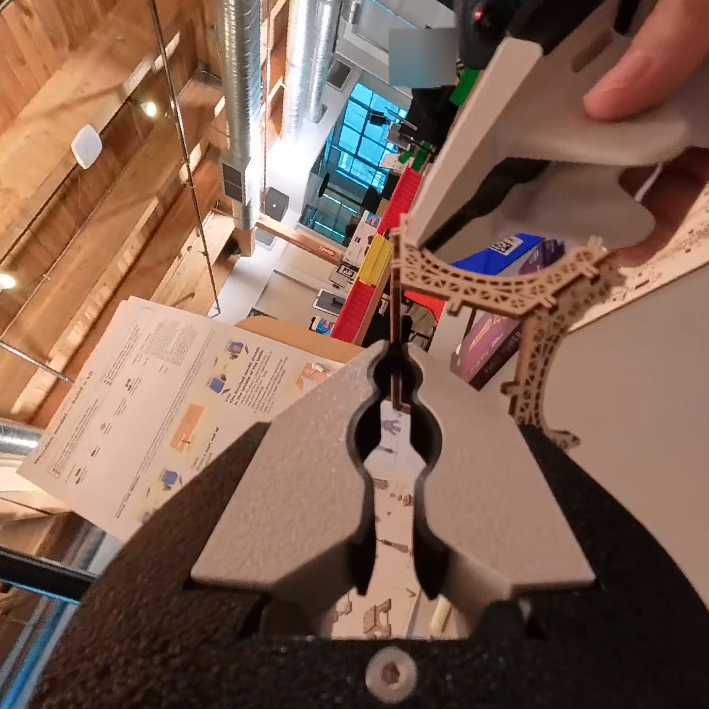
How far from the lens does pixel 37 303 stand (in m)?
4.199

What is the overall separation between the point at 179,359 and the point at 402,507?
14.24 inches

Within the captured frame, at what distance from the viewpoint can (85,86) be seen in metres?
3.576

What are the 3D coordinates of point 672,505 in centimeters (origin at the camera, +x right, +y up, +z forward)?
(14.5, -6.9, 16.9)

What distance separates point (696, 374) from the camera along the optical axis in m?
0.188

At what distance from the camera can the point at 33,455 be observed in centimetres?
62.1

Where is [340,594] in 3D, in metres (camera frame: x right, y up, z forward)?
(-0.002, -0.042, 0.069)

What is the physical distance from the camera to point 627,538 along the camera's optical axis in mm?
64

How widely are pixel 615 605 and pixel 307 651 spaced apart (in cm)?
4.5

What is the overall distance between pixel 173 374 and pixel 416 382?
523 millimetres

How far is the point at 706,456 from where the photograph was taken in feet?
0.538

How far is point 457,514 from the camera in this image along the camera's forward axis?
0.234 ft

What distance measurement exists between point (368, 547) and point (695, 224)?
0.281 metres

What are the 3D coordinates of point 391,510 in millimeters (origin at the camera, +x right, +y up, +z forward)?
(40, -158, 399)

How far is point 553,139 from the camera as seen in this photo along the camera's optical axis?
11.9 centimetres

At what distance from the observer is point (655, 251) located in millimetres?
148
